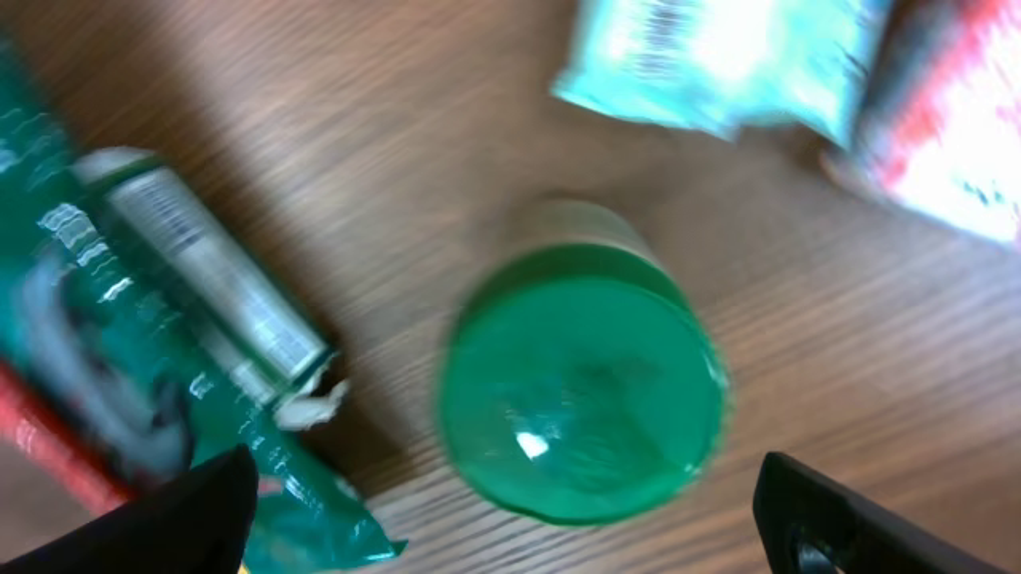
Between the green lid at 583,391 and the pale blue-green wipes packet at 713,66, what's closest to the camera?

the green lid

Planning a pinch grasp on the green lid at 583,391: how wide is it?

0.058 metres

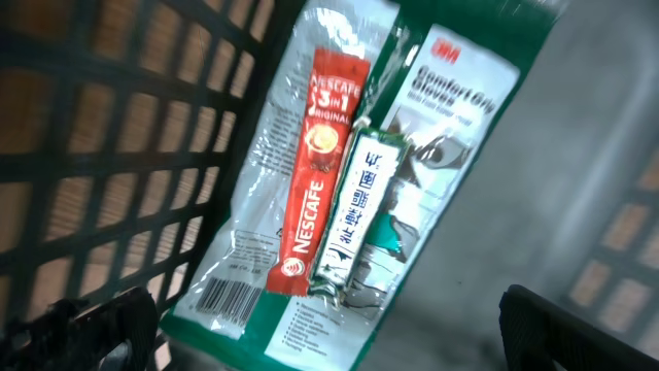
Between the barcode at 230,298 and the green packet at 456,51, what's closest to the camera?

the green packet

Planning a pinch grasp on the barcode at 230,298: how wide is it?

0.036 metres

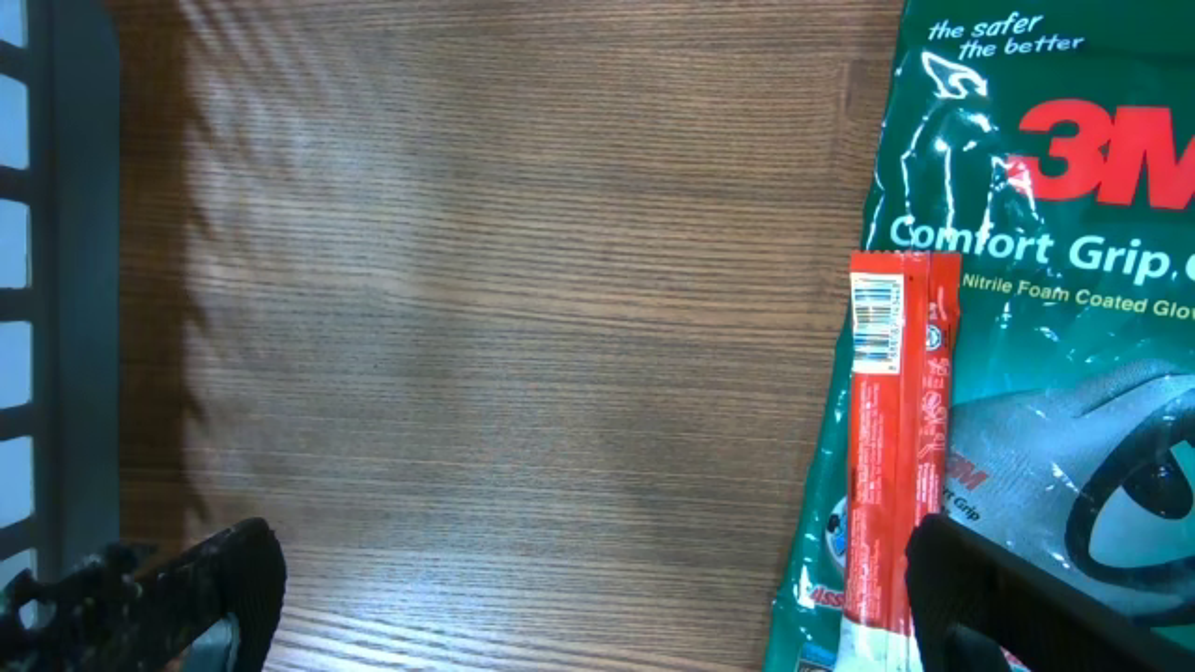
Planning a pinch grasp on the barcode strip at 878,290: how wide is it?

0.014 metres

